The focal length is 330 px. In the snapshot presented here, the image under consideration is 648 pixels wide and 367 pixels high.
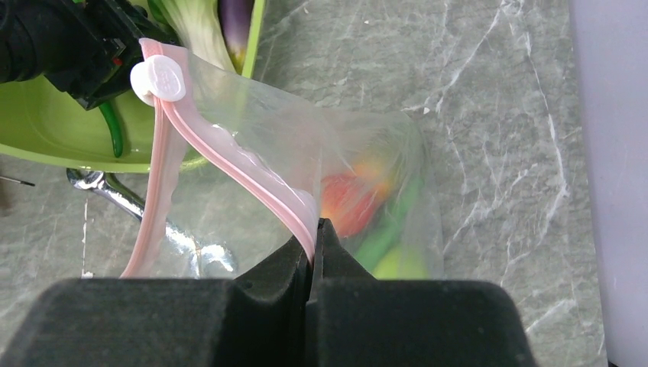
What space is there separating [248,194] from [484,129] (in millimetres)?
295

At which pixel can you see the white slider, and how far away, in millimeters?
[158, 80], 117 millimeters

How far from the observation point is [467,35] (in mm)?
417

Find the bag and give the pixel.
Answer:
[267,131]

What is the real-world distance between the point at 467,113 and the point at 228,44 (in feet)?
0.960

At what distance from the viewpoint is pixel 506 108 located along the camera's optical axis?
40.8cm

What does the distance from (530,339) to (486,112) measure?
0.272 metres

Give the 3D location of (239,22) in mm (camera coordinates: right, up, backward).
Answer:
(-101, 178, -369)

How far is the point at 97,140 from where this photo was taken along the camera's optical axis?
38.3 centimetres

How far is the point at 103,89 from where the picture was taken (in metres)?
0.309

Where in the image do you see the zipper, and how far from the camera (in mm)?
(228, 157), 133 mm

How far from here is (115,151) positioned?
0.376 metres

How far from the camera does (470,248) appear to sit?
1.273 ft

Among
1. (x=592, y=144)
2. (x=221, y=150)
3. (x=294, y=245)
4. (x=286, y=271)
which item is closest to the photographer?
(x=286, y=271)

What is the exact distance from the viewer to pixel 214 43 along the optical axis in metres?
0.354

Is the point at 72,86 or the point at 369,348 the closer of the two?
the point at 369,348

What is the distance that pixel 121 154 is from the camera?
1.249 feet

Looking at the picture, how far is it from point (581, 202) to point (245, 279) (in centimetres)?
45.7

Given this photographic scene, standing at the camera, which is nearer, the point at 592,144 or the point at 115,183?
the point at 115,183

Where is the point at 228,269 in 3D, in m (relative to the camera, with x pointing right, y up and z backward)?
(-0.116, -0.100, -0.378)
